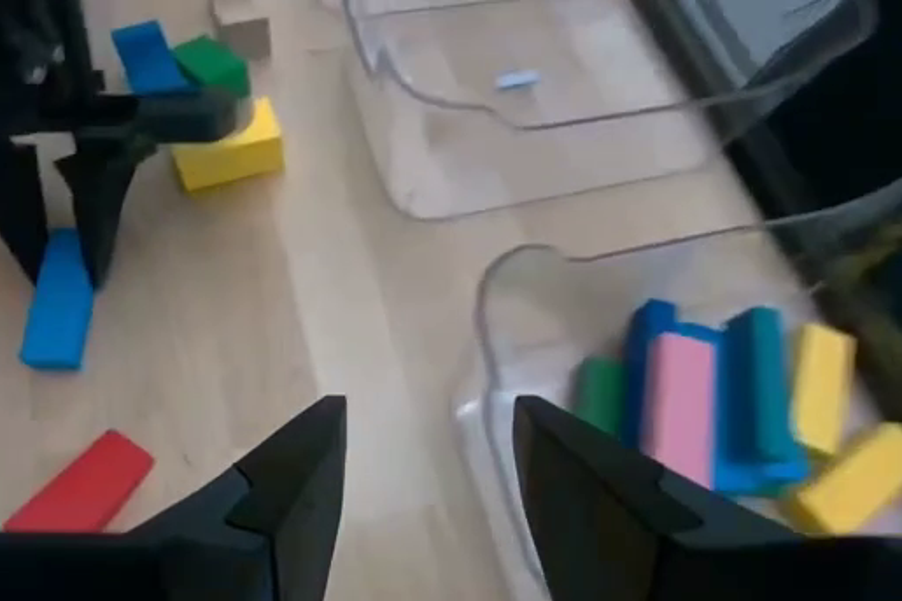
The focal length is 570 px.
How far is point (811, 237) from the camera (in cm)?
33.9
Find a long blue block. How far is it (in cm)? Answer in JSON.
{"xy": [655, 318], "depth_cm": 27.9}
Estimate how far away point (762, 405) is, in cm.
24.9
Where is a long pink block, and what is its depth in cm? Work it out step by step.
Position in the image: (678, 431)
Endpoints: (645, 409), (713, 411)
Apparent size = sqrt((713 - 645)^2 + (411 - 409)^2) = 68 px
True size: about 2.9 cm
Depth = focal length * true size / apparent size = 570 * 2.9 / 68 = 24.3 cm
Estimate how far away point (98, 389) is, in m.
0.283
